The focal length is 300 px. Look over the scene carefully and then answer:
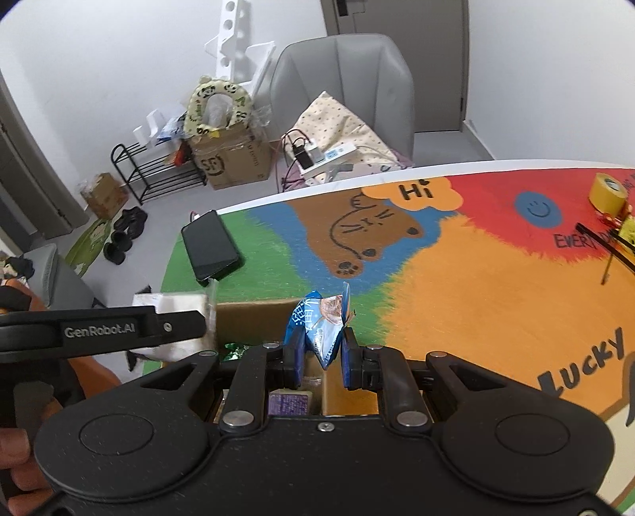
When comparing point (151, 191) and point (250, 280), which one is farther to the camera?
point (151, 191)

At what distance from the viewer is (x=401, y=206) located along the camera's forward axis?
17.98 inches

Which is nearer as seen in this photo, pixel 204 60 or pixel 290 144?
pixel 290 144

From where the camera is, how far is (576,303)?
0.297 meters

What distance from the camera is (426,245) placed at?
402 millimetres

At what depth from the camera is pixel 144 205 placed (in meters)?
1.975

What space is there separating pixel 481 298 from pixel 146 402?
37.1 centimetres

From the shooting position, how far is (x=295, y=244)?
1.458 feet

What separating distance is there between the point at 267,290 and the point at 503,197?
1.359ft

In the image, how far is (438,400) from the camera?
76mm

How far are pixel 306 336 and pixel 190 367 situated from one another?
0.061 m

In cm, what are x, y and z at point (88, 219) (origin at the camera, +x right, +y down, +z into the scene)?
(-224.8, -41.5, 211.5)

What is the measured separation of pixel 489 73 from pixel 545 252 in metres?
1.519

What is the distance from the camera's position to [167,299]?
185 mm

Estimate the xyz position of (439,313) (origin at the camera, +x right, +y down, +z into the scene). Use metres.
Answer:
(0.137, 0.061, 0.337)

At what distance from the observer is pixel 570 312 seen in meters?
0.292

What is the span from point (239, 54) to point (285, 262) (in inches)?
62.44

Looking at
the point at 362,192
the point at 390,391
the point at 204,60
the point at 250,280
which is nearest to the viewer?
the point at 390,391

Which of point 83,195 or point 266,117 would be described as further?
point 83,195

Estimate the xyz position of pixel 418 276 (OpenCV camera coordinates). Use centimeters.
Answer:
(12.1, 1.7, 37.5)

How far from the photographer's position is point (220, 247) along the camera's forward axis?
0.453 metres

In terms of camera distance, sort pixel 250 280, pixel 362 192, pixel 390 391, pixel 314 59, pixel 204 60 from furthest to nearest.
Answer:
pixel 204 60, pixel 314 59, pixel 362 192, pixel 250 280, pixel 390 391

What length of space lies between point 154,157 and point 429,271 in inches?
87.99
